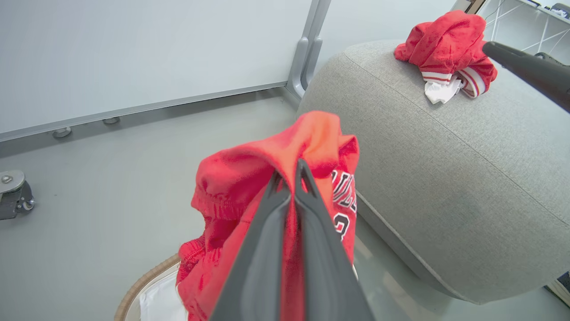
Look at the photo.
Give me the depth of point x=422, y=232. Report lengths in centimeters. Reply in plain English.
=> From where the picture was taken, point x=422, y=232 is about 39.2 cm away.
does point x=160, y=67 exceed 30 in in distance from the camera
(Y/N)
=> N
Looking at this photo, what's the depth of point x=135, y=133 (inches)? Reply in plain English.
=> Point x=135, y=133 has a depth from the camera of 22.3 in.
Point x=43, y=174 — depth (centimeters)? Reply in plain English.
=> Relative to the camera, point x=43, y=174 sits at a depth of 43.6 cm.
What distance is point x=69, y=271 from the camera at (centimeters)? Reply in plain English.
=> Point x=69, y=271 lies at roughly 35.0 cm from the camera.
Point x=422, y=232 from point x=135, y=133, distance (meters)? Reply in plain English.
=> Taking depth into account, point x=422, y=232 and point x=135, y=133 are 0.700 m apart.
